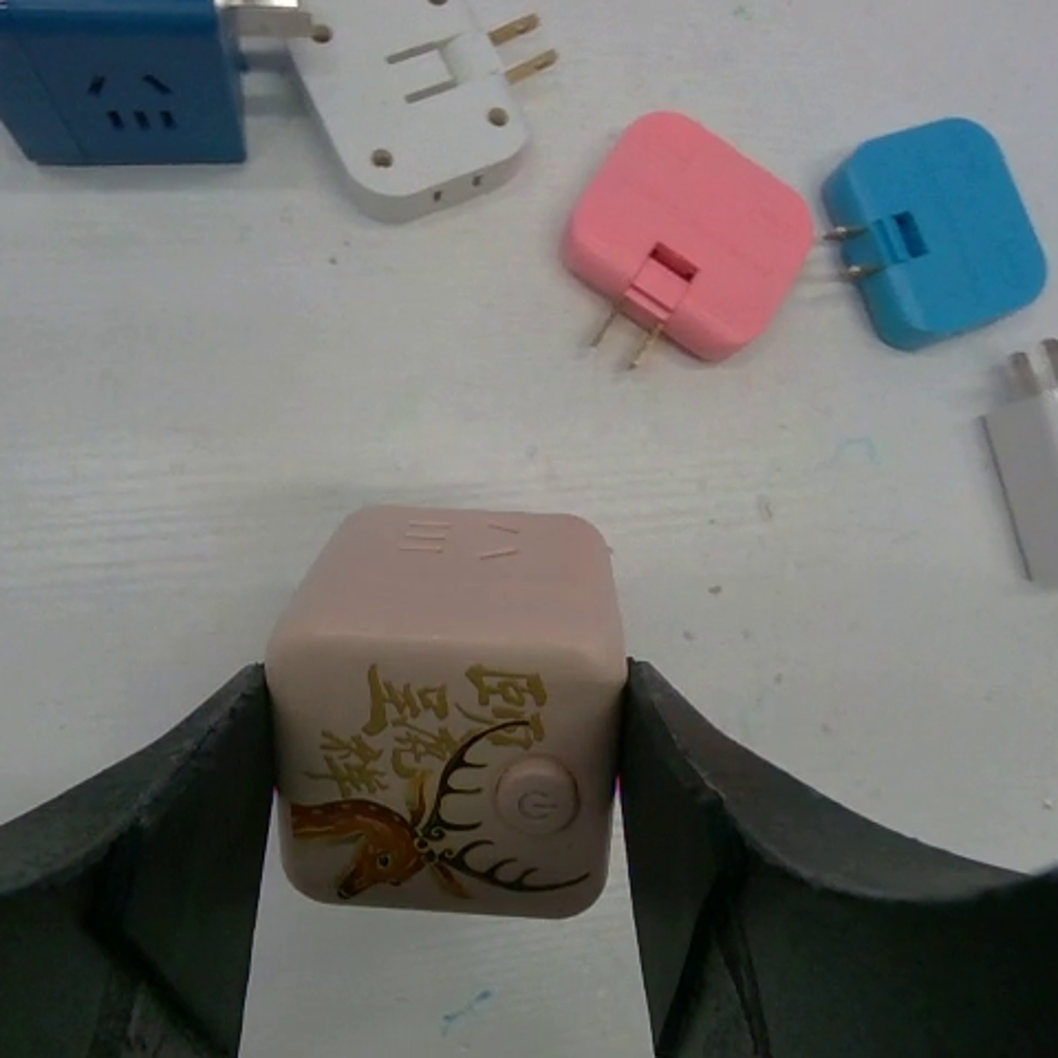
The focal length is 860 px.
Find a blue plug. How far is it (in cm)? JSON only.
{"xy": [931, 232], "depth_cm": 25.8}
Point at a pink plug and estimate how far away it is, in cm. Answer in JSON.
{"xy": [688, 232], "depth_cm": 24.5}
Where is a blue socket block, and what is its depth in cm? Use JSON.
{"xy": [95, 76], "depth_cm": 19.8}
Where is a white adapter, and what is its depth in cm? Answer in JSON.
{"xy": [424, 102], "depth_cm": 23.7}
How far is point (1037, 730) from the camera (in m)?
0.260
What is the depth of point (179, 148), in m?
0.230
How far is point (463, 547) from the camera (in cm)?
15.5
